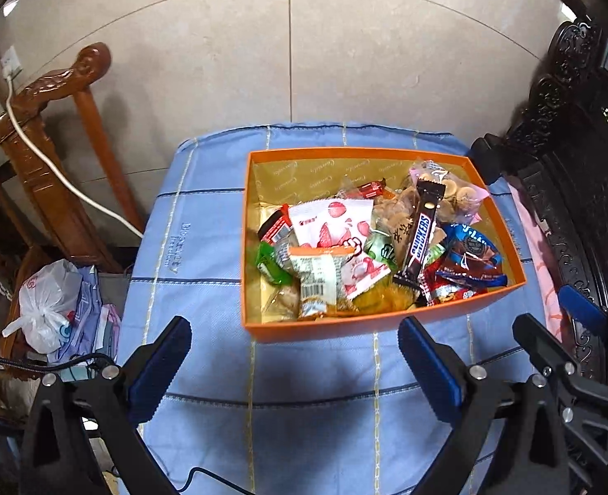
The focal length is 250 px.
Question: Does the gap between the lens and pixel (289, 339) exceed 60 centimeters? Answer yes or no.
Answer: no

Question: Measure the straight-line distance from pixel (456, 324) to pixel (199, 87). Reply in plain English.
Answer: Just about 58.1 centimeters.

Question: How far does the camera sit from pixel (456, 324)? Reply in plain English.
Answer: That's 31.0 centimeters.

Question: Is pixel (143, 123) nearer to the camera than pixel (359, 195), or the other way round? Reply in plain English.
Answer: Looks like pixel (359, 195).

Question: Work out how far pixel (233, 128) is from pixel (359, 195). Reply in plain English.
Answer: About 33.1 centimeters, straight-line.

